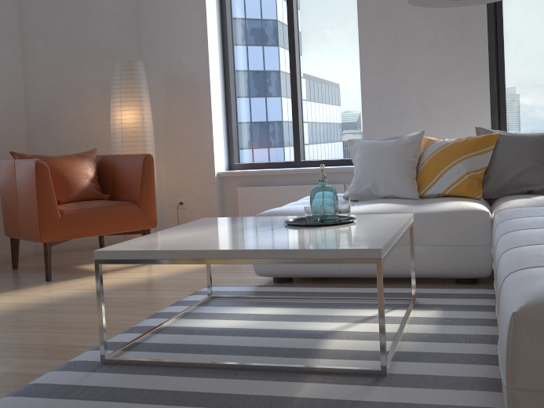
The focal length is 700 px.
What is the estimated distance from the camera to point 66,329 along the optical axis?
3.28 m

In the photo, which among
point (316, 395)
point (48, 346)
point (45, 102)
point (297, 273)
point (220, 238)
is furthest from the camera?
point (45, 102)

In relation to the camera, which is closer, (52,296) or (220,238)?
(220,238)

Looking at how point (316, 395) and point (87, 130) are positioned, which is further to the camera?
point (87, 130)

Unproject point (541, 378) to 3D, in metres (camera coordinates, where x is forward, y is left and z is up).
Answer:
(1.55, -0.60, -0.39)

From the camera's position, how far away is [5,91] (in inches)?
216

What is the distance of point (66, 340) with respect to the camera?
310 cm

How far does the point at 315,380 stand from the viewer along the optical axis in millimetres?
2360

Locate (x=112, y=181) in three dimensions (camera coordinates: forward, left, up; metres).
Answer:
(5.23, 1.19, 0.17)

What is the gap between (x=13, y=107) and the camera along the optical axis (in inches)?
219

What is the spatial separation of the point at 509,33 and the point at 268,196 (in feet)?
7.95

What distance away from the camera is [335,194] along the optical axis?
3.22 m

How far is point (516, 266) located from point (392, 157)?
2375mm

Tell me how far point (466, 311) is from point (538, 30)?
3.35 metres

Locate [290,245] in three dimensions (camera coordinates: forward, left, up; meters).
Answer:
(2.50, -0.07, -0.15)

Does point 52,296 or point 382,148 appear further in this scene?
point 382,148

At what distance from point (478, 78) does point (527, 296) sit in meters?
3.98

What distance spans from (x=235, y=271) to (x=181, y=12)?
257 centimetres

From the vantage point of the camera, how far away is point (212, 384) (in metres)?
2.39

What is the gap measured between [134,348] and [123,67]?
328 cm

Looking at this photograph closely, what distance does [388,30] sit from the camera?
18.0 ft

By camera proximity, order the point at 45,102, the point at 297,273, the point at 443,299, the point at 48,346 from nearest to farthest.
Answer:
the point at 48,346
the point at 443,299
the point at 297,273
the point at 45,102

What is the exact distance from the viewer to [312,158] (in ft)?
20.5
